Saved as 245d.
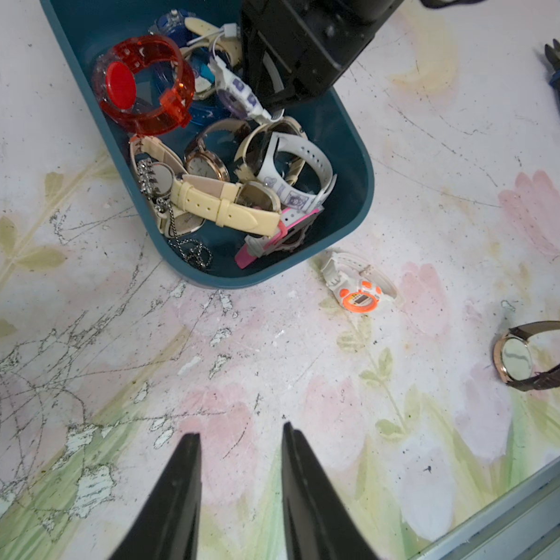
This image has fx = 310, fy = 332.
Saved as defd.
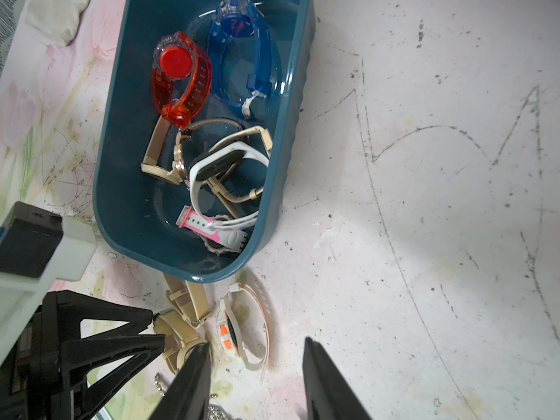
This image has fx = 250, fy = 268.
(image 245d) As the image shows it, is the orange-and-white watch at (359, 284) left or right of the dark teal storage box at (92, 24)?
right

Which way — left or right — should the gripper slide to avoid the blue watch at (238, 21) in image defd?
right

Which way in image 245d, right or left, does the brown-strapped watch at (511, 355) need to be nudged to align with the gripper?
left

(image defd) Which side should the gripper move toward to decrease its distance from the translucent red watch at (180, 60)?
left

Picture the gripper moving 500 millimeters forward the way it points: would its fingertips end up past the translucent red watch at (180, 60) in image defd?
Yes.

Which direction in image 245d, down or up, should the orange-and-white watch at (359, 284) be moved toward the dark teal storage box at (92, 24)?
up

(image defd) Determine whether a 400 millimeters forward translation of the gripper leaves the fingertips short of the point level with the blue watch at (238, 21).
No.

